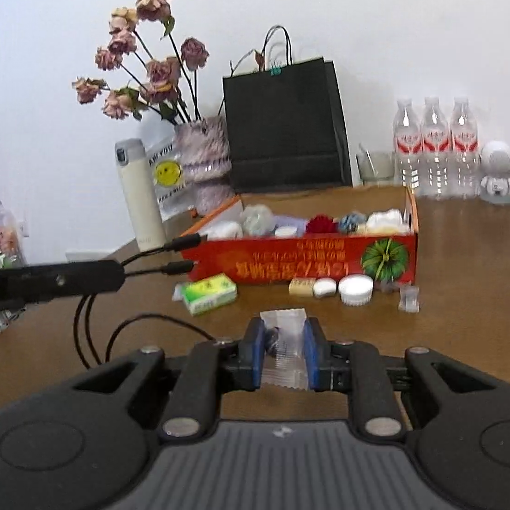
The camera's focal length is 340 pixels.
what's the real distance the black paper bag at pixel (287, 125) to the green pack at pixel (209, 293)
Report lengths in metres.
A string stretched from the black paper bag to the green pack would measure 0.421 metres.

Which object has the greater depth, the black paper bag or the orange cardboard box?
Between the black paper bag and the orange cardboard box, the greater distance from the camera belongs to the black paper bag.

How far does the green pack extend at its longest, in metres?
The span of the green pack along its longest direction is 0.072 metres.

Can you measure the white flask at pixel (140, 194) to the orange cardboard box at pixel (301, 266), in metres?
Straight-line distance, the white flask to the orange cardboard box: 0.372 metres.

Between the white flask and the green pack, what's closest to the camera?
The nearer to the camera, of the white flask and the green pack, is the green pack.

